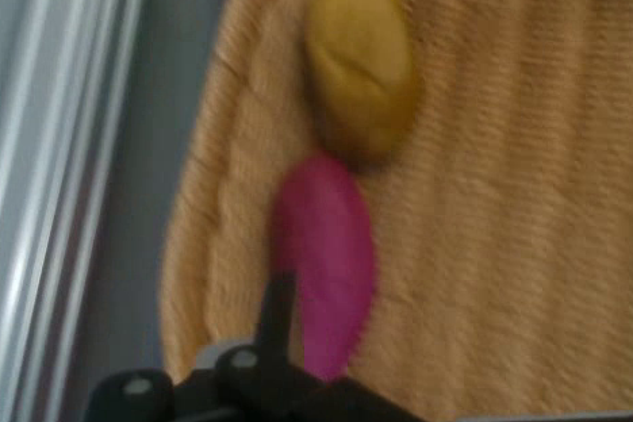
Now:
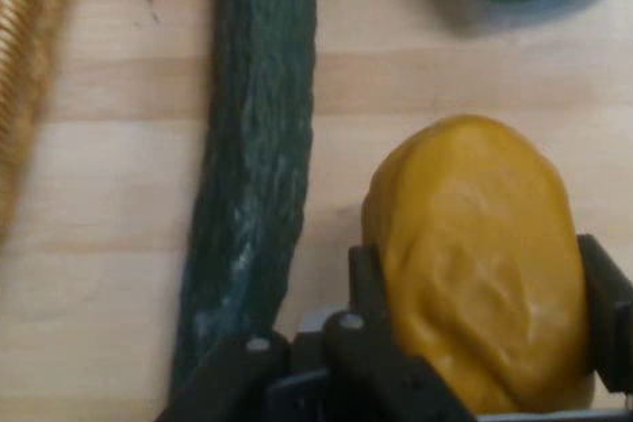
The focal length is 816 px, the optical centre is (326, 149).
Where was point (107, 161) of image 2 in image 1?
out of view
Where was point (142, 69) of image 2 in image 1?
out of view
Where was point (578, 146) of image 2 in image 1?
out of view
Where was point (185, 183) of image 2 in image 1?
out of view
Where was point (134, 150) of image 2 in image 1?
out of view
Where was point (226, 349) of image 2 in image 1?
on the gripper
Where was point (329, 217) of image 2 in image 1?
out of view
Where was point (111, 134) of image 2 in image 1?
out of view
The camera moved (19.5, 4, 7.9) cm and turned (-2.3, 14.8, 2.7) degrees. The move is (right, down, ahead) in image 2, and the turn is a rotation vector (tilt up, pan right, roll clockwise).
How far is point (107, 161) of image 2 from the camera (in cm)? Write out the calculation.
In image 1: out of view, so can't triangulate
Depth ≈ 29.0 cm
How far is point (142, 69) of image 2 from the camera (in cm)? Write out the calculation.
In image 1: out of view, so can't triangulate
Depth ≈ 29.8 cm
